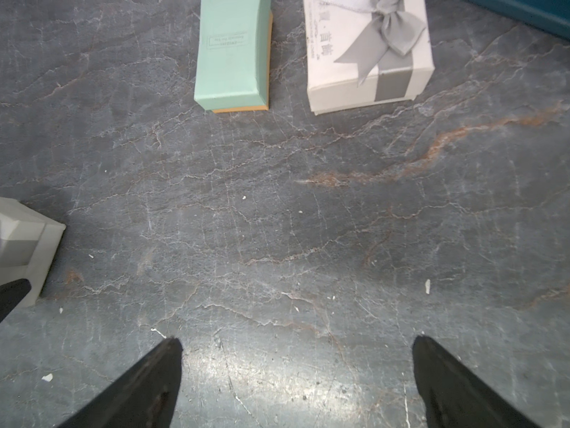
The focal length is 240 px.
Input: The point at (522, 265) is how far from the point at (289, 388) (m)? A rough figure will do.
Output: Estimated: 0.17 m.
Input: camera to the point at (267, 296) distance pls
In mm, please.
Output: 180 mm.
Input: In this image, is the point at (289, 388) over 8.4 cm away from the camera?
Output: Yes.
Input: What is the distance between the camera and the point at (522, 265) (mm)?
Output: Approximately 141 mm.
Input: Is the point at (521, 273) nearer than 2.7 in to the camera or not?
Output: No.
